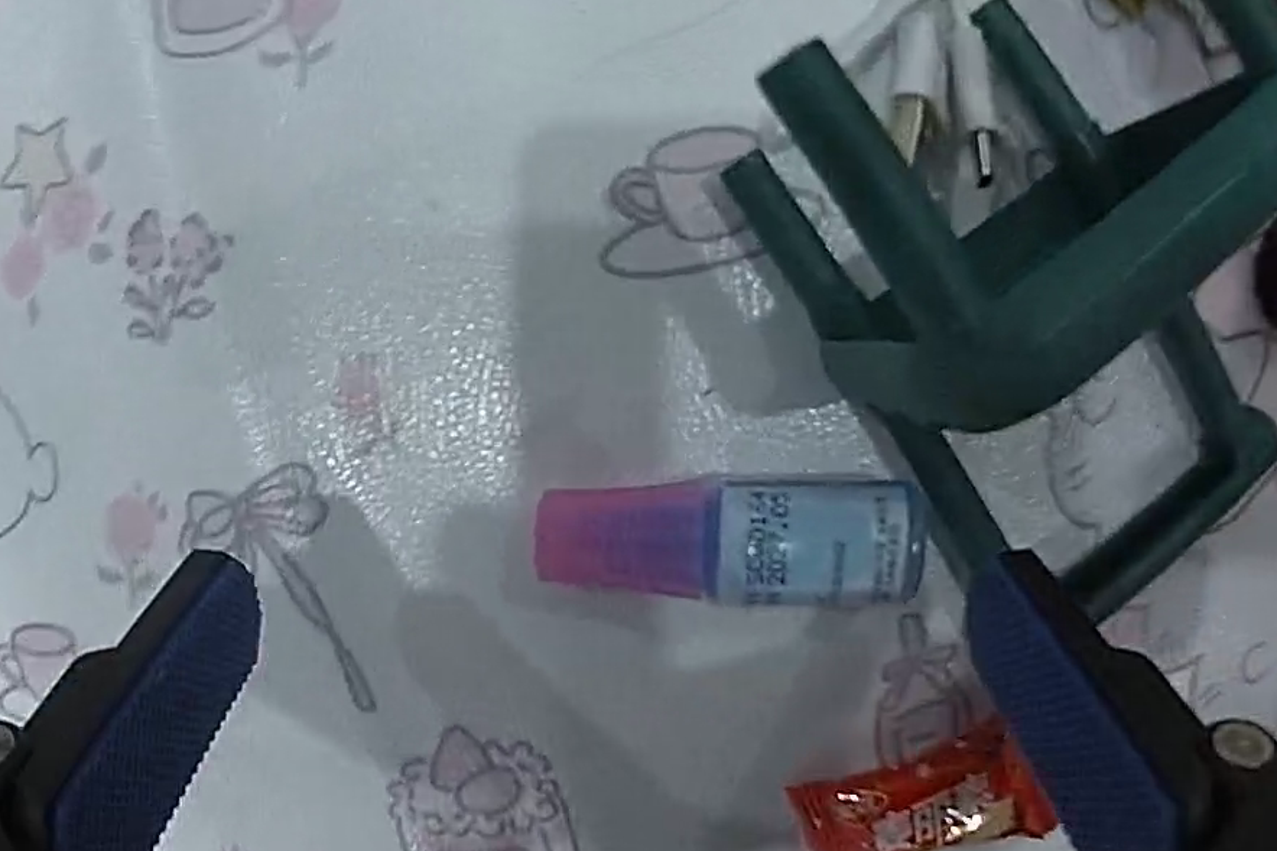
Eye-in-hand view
Should I advise someone starting from the red snack packet near [868, 827] to search to the left in the image for the purple cap near [645, 539]?
=> yes
Would it be false to say the purple cap near [645, 539] is to the right of the red snack packet near [868, 827] from the camera's view?
=> yes
Suppose the photo is turned upside down. Does the red snack packet near [868, 827] end up nearer the top than the purple cap near [645, 539]?
=> yes
